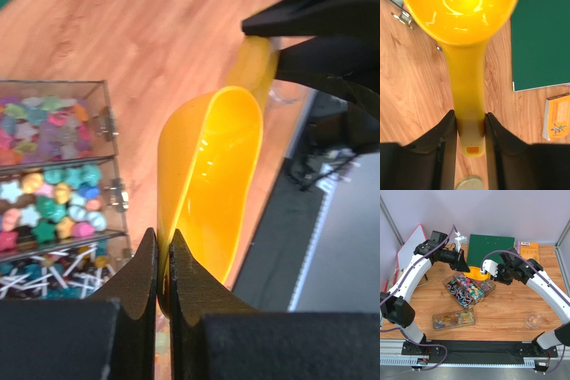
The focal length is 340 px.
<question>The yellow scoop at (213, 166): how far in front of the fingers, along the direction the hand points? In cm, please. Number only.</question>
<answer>5.9</answer>
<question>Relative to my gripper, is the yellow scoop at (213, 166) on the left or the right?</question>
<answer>right</answer>
